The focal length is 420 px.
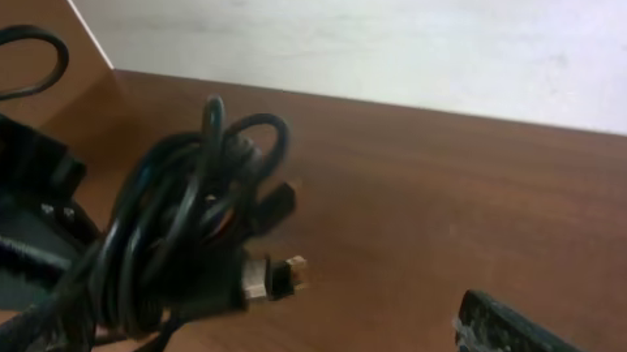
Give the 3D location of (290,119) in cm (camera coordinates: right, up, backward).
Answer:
(-4.0, 9.5, -70.2)

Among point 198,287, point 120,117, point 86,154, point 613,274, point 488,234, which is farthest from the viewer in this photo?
point 120,117

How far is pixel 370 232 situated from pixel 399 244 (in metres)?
0.037

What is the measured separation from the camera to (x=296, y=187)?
592mm

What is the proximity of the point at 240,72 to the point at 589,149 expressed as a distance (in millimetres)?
562

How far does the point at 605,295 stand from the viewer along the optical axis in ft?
1.333

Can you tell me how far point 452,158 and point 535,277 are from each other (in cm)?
18.1

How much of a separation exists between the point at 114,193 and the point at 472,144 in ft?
1.818

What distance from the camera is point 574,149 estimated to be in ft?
1.725

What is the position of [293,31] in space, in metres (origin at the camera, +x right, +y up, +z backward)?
(-0.031, 0.226, -0.654)

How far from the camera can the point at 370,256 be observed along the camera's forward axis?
490 mm

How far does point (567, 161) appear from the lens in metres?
0.517

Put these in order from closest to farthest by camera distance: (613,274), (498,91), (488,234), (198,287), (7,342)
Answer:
(7,342) → (198,287) → (613,274) → (488,234) → (498,91)

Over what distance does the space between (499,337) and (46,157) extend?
210mm

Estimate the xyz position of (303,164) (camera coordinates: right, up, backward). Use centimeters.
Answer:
(-1.6, 1.7, -61.9)

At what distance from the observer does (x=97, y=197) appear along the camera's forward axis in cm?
68.6

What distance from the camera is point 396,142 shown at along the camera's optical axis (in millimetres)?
605

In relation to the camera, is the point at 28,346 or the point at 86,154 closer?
the point at 28,346

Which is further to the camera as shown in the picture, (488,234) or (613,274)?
(488,234)

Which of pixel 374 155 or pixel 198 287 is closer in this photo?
pixel 198 287

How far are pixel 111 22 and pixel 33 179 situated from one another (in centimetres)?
83.2

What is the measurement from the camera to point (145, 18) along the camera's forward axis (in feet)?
2.673

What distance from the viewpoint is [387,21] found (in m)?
0.563
